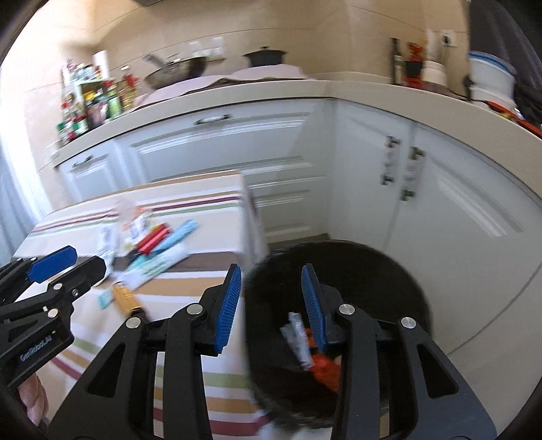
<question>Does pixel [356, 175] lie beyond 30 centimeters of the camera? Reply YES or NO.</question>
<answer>YES</answer>
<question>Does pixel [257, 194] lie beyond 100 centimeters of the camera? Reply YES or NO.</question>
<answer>NO</answer>
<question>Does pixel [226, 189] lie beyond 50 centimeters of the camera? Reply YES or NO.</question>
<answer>NO</answer>
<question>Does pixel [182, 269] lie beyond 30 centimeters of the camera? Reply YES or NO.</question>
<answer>NO</answer>
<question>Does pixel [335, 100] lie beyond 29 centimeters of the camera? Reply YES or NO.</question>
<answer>YES</answer>
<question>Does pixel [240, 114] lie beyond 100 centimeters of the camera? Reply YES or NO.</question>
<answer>NO</answer>
